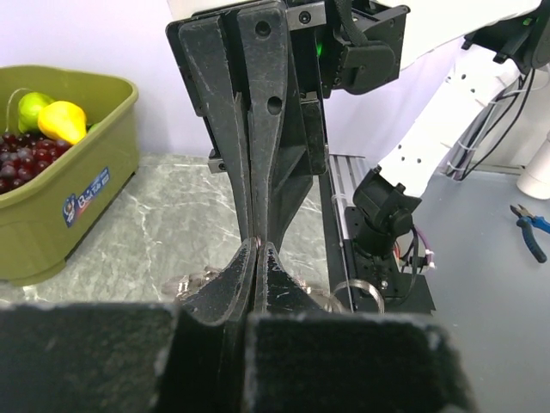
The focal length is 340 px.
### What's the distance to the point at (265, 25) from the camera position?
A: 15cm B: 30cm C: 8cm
A

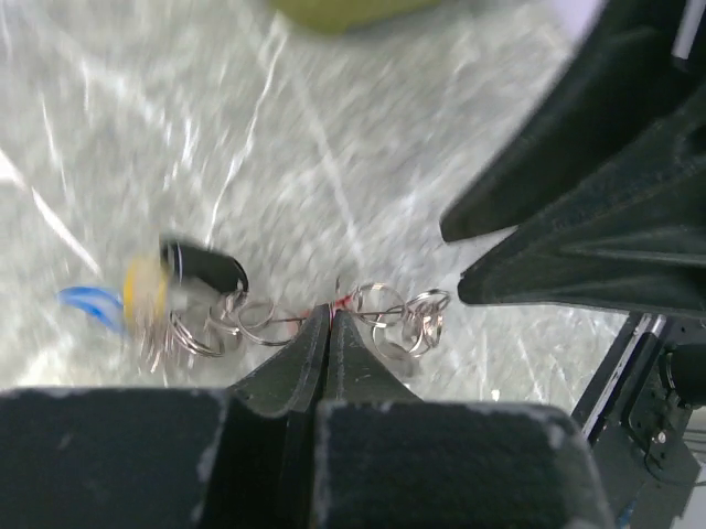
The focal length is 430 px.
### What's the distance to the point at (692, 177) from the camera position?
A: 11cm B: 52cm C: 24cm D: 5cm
A

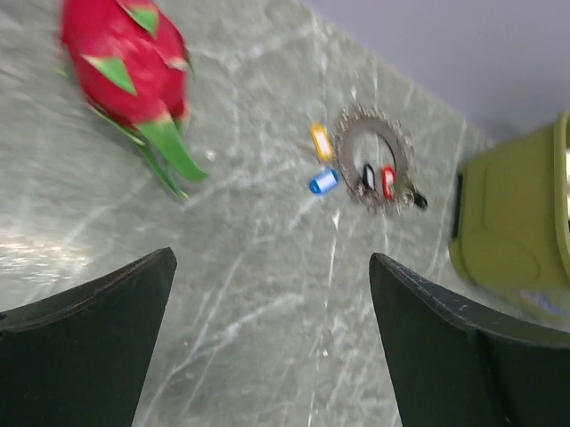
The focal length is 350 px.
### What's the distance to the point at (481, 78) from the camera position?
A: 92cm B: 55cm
B

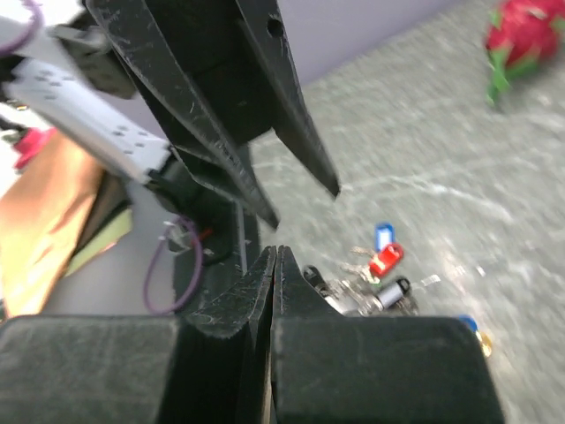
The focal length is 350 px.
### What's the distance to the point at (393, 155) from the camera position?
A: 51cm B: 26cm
A

